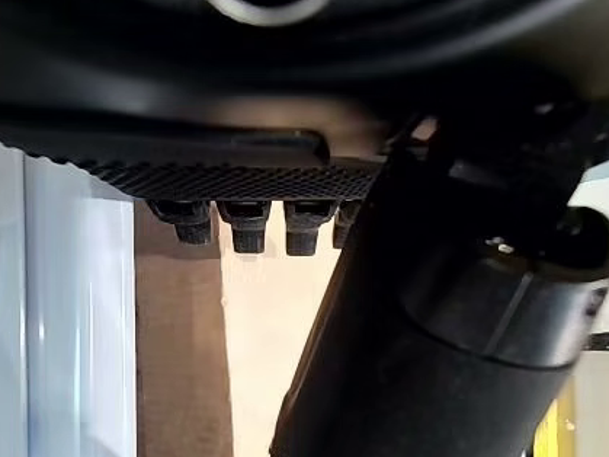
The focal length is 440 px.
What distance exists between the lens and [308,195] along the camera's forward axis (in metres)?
0.095

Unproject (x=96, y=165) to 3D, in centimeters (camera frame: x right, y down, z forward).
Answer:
(-3.5, -1.0, 7.4)

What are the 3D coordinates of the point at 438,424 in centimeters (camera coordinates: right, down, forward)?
(2.0, 2.9, 6.4)

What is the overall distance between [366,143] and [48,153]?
0.048 meters

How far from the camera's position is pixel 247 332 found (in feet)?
0.875

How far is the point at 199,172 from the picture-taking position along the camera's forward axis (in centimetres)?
8.6

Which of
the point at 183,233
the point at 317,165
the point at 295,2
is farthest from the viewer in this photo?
the point at 183,233

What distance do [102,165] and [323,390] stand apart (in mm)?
53

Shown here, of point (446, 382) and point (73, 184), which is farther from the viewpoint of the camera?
point (73, 184)

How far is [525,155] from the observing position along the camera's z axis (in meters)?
0.060

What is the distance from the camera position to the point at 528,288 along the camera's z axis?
0.191ft

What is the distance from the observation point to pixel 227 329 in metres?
0.256

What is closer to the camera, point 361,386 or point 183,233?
point 361,386

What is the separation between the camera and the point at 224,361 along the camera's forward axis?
25.6 cm

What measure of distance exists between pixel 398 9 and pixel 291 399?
0.062 metres

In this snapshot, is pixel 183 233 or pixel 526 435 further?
pixel 183 233

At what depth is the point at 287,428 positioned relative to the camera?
0.076 m

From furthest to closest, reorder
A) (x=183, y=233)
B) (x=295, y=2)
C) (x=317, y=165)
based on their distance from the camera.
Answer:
(x=183, y=233) > (x=317, y=165) > (x=295, y=2)

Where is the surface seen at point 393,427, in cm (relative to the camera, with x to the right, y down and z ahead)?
(1.4, 3.0, 6.5)

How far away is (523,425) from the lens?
2.56 inches

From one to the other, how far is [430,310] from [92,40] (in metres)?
0.055

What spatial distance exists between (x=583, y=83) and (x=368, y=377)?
47mm
